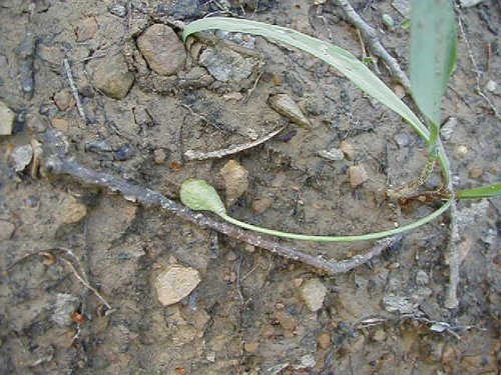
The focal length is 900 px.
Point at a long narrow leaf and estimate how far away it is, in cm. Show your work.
Position in the image: (331, 59)
Edge pixels: (194, 21), (447, 159)
Size in pixels = √((447 - 194)² + (159 - 21)²) = 288 px
Actual size ≈ 9.3 cm
Distance = focal length · actual size / size in pixels = 900 · 9.3 / 288 = 29.1 cm
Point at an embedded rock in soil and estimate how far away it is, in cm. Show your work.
Position in the image: (226, 64)
Edge pixels: (199, 58), (252, 71)
Size in pixels = √((252 - 199)² + (71 - 58)²) = 55 px
Actual size ≈ 1.8 cm
Distance = focal length · actual size / size in pixels = 900 · 1.8 / 55 = 29.5 cm
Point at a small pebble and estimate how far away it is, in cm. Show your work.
Position in the image: (162, 49)
Edge pixels: (147, 29), (177, 71)
Size in pixels = √((177 - 147)² + (71 - 29)²) = 52 px
Actual size ≈ 1.7 cm
Distance = focal length · actual size / size in pixels = 900 · 1.7 / 52 = 29.4 cm
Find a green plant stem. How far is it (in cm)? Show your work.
Position in the image: (340, 238)
Edge pixels: (221, 218), (446, 210)
Size in pixels = √((446 - 221)² + (218 - 210)²) = 225 px
Actual size ≈ 7.5 cm
Distance = focal length · actual size / size in pixels = 900 · 7.5 / 225 = 30.0 cm
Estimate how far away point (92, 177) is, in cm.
28.5
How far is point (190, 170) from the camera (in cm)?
29.9
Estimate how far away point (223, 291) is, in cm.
30.4
